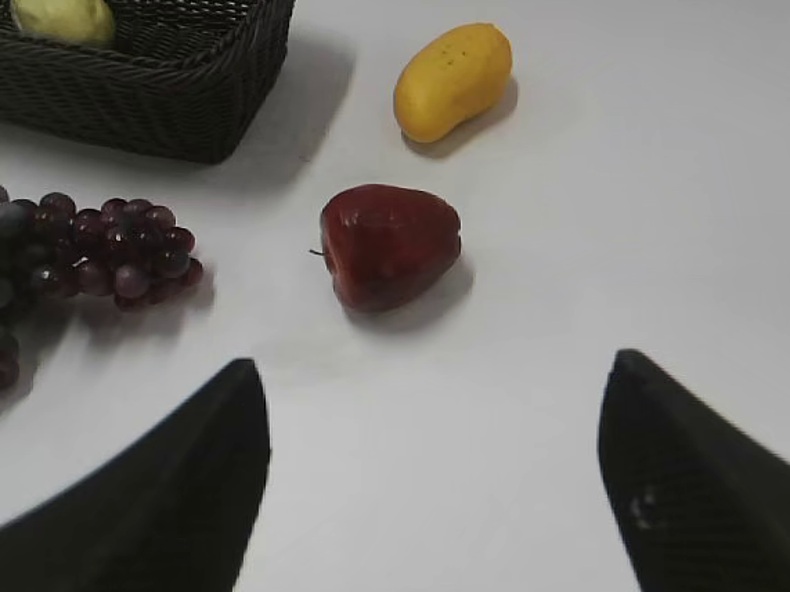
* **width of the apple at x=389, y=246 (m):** 0.08
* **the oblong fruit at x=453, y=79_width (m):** 0.07
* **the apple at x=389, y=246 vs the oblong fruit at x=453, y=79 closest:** apple
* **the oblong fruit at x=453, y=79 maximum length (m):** 0.11
